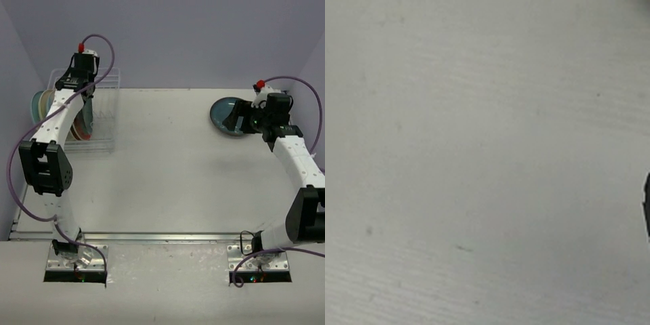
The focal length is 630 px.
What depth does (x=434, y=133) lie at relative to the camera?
372mm

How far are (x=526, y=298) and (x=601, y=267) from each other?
0.148 ft

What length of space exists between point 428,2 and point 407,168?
0.332 ft

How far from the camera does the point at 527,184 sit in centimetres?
35.3

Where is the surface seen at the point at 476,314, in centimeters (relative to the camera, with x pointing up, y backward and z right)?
(-8.4, -36.2, -0.6)

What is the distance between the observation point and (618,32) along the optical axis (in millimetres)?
336

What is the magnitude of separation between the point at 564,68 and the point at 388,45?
0.11 meters

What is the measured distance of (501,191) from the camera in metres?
0.36

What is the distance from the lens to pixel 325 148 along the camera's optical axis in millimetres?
398

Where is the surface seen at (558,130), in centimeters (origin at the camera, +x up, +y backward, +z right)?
(1.8, -34.7, 3.9)

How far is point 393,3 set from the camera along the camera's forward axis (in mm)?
383

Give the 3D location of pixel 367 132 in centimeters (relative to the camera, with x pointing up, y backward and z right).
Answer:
(1.9, -38.8, -7.4)

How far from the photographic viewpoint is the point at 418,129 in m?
0.38

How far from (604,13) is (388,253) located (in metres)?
0.19

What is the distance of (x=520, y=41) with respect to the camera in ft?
1.16

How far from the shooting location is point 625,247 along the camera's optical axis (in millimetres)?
335
